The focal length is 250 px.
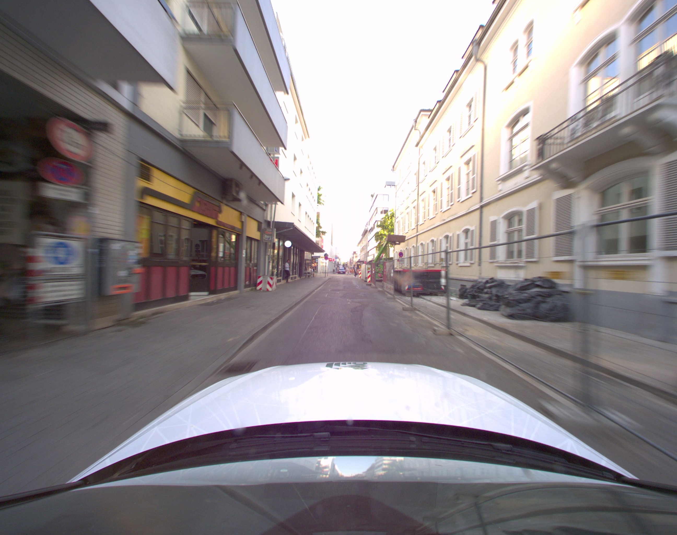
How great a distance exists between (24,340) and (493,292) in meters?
13.3

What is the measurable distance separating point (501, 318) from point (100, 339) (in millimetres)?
10061

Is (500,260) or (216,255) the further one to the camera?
(500,260)

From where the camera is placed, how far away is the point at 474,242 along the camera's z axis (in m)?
13.8

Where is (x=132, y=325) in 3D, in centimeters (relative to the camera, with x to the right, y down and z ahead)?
(-442, 123, 532)

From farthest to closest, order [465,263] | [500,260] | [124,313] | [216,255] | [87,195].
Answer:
[465,263], [500,260], [216,255], [124,313], [87,195]

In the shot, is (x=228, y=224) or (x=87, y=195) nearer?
(x=87, y=195)

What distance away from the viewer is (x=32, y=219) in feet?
16.4

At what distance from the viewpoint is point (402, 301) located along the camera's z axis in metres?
12.2

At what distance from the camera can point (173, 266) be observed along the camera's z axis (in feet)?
23.1

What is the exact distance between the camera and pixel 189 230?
315 inches

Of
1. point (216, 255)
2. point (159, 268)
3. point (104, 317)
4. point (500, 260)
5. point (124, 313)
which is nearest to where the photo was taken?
point (104, 317)

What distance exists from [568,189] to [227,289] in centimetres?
1244

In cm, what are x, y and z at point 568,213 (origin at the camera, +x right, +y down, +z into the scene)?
(701, -163, 787)

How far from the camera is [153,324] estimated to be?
18.2 ft

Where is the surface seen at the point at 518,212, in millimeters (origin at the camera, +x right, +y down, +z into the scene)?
(7341, -2201, 10614)

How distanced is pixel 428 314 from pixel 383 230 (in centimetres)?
4822

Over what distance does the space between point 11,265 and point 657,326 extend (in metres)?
13.5

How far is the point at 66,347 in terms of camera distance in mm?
3974

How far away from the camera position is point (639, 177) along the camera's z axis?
650cm

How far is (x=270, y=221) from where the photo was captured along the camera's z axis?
14674 mm

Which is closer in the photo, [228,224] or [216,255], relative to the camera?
[216,255]

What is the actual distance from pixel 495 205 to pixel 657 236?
674 cm
